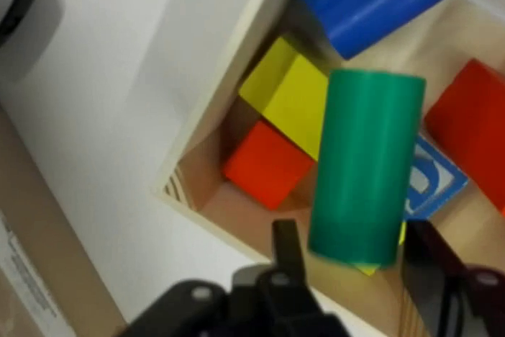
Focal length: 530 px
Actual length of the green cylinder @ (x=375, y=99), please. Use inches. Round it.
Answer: 2 inches
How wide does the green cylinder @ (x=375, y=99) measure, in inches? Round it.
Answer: 1 inch
